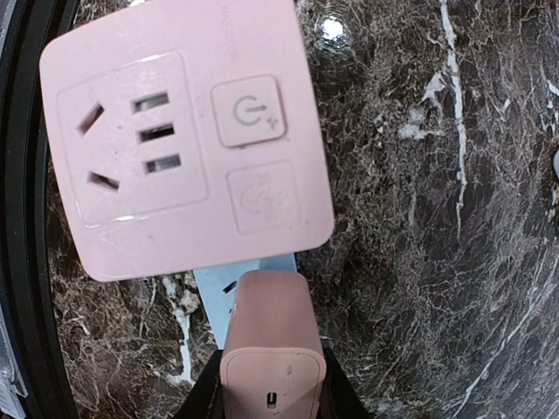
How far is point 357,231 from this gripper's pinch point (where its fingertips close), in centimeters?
8.2

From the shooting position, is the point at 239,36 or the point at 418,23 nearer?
the point at 239,36

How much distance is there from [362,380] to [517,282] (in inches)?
5.23

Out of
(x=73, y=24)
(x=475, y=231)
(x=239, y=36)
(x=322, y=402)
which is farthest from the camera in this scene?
(x=475, y=231)

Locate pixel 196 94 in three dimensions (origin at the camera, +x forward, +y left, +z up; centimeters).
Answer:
(5.3, 1.4, 2.2)

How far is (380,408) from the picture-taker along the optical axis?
7.16 inches

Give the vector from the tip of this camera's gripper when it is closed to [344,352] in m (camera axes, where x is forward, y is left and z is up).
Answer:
(0.074, -0.045, -0.036)

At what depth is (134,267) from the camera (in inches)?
2.39

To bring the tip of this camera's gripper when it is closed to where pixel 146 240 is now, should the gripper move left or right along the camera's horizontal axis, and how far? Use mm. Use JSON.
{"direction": "left", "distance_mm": 27}

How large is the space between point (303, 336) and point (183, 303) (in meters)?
0.10

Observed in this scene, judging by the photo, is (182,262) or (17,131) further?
(17,131)

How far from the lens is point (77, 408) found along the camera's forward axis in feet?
0.59

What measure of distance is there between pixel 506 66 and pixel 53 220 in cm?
28.8

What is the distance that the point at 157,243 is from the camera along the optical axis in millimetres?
59

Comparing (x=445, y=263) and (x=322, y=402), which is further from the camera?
(x=445, y=263)

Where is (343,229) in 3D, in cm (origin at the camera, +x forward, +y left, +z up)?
(14.9, -3.7, -1.0)

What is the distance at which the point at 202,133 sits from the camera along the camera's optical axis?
55 millimetres

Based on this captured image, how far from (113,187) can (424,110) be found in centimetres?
14.6

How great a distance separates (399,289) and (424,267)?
0.064 feet

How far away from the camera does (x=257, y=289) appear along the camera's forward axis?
95mm

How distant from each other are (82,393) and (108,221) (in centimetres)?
22.0

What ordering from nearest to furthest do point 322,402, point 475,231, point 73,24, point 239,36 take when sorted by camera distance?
point 239,36 < point 322,402 < point 73,24 < point 475,231

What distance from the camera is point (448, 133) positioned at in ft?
0.46

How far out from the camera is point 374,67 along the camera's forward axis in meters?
0.13

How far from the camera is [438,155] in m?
0.14

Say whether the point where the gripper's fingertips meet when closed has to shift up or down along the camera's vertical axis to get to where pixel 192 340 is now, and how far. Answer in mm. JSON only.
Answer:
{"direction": "down", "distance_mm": 26}

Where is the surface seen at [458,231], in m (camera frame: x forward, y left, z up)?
(0.151, -0.109, -0.012)
